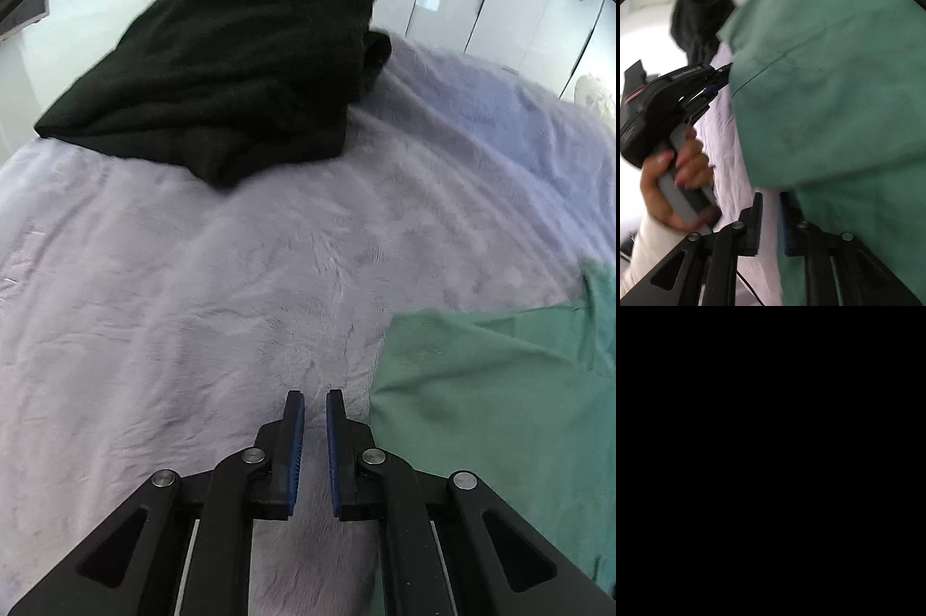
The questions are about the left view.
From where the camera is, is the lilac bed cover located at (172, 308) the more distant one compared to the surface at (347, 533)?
yep

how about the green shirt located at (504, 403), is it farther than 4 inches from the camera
yep

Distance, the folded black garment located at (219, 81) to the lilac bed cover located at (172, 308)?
Roughly 7.3 inches in a straight line.

